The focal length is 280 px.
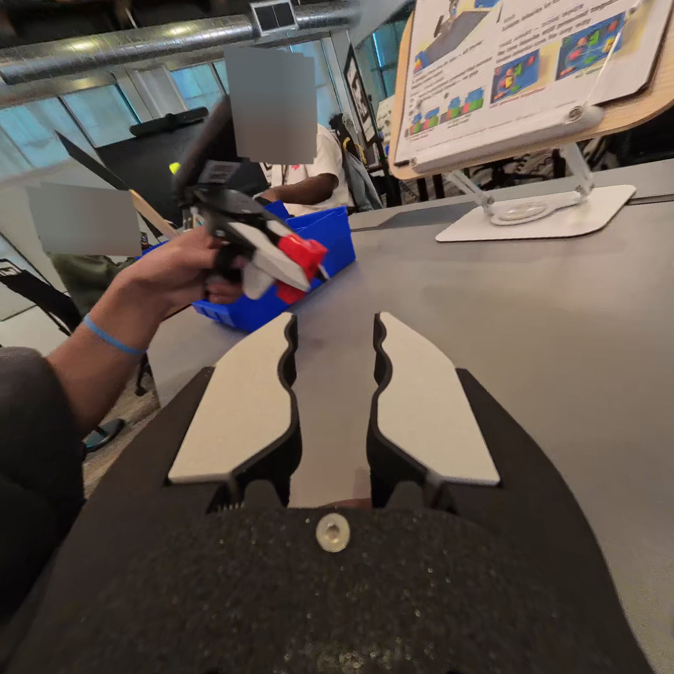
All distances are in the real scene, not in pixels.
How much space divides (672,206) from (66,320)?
2.715 meters

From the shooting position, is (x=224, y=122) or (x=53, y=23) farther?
(x=53, y=23)

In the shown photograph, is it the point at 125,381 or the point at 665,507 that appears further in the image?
the point at 125,381

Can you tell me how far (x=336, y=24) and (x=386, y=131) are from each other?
132.13 inches

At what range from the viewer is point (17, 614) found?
21.5 cm

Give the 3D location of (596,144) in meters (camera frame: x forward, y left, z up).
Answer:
(1.602, -1.473, 1.089)

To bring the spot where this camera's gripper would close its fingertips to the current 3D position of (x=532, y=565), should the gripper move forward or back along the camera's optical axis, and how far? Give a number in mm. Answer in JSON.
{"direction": "back", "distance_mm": 95}

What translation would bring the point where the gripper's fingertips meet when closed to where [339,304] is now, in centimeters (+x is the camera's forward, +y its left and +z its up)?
(28.5, -0.5, 3.9)

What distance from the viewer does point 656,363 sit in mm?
181

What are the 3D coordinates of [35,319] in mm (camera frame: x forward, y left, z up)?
(3792, 4046, 238)

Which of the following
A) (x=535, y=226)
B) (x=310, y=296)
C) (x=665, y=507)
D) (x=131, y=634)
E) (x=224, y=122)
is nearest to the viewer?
(x=131, y=634)

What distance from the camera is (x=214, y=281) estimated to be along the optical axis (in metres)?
0.318

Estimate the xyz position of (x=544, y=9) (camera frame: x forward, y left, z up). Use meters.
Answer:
(0.286, -0.210, 0.332)

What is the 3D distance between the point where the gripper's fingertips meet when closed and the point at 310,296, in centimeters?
36.8

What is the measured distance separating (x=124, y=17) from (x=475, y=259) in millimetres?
5347

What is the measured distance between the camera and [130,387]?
2.358 metres

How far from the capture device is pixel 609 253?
0.954ft

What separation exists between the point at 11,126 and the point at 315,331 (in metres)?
5.507

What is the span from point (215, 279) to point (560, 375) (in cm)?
33.1

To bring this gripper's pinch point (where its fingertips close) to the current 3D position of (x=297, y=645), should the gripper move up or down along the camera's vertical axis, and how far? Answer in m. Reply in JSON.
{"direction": "down", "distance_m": 0.051}

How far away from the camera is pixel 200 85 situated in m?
4.258

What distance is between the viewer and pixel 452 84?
369mm

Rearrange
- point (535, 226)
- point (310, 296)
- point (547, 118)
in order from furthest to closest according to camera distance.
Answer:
1. point (310, 296)
2. point (535, 226)
3. point (547, 118)

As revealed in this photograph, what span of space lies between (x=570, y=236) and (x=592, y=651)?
43.2 cm

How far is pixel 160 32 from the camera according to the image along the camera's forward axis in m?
3.389

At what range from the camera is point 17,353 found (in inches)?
11.76

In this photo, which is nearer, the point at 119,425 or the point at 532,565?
the point at 532,565
